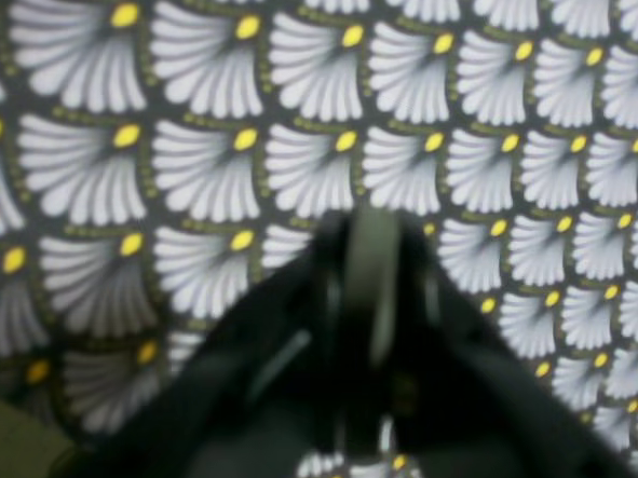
From this vantage point, how far off is the spot at pixel (630,459) (cm)? Round it. Leave out the unit.
Answer: 24
Between the spot at pixel (413,207) and the spot at pixel (187,13), which is at greater depth?
Answer: spot at pixel (413,207)
So how far away from us is the spot at pixel (371,179) in this picture (cm)? Round it. Leave out the unit.
Answer: 17
